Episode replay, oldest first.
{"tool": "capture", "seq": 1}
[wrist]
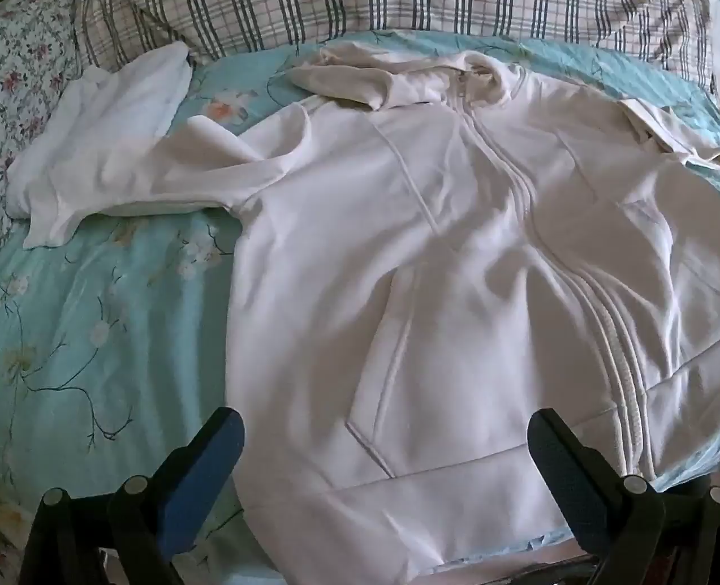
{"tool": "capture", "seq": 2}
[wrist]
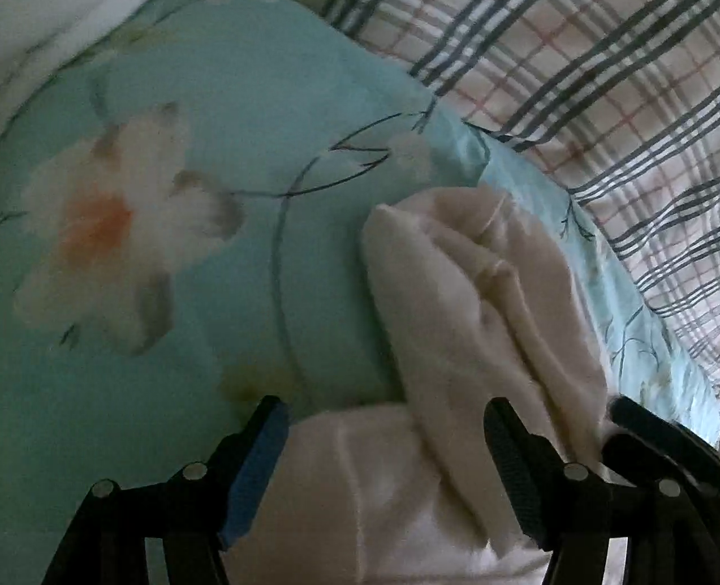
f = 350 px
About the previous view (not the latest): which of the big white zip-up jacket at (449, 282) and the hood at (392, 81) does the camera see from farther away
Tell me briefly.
The hood is the more distant one.
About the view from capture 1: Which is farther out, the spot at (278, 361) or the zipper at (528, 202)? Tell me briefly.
Probably the zipper at (528, 202).
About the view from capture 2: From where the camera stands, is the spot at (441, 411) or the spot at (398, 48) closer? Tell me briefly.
That's the spot at (441, 411).
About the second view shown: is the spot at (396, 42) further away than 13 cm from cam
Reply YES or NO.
YES
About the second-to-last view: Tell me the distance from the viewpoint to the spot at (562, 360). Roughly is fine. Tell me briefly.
Looks like 19 cm.
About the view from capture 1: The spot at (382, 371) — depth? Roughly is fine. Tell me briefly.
Close to 19 cm.
